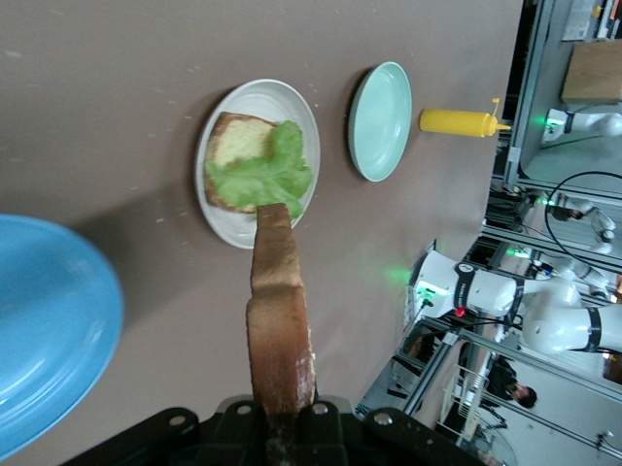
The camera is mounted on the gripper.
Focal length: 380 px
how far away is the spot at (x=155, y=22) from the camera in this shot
About 0.331 meters
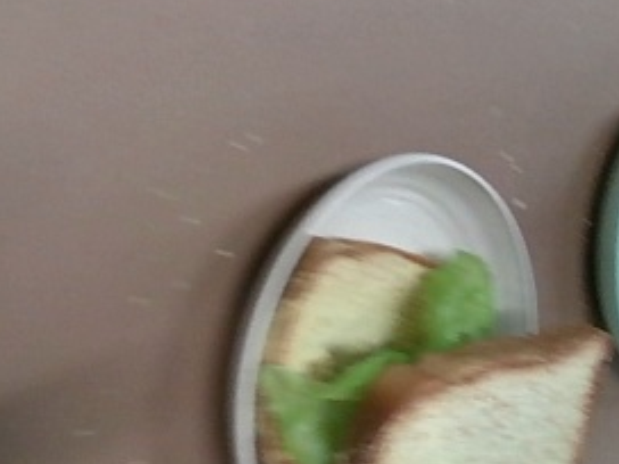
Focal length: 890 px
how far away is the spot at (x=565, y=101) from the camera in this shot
About 0.530 meters
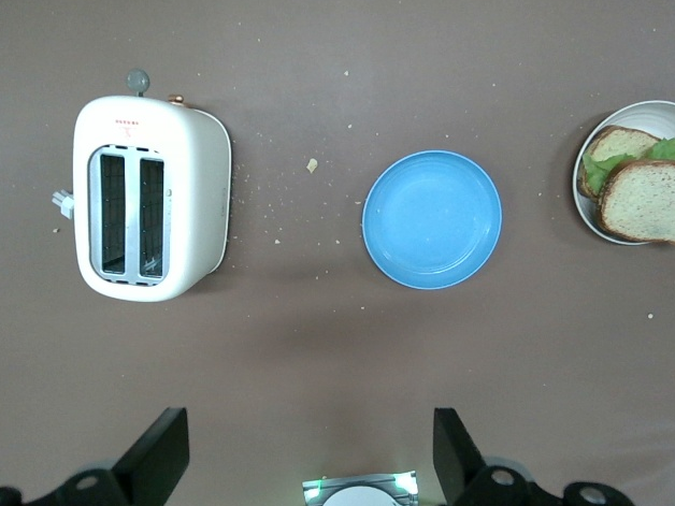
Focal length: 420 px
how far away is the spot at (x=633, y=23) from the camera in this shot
About 0.557 meters
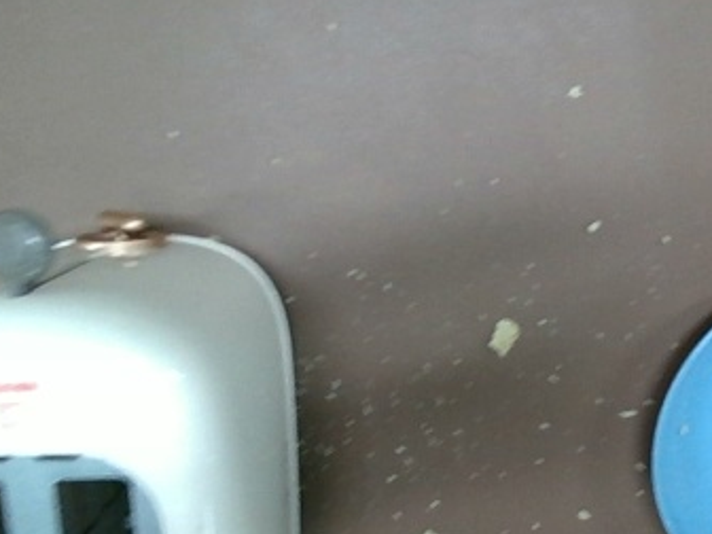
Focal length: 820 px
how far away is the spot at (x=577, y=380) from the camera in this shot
About 0.436 meters
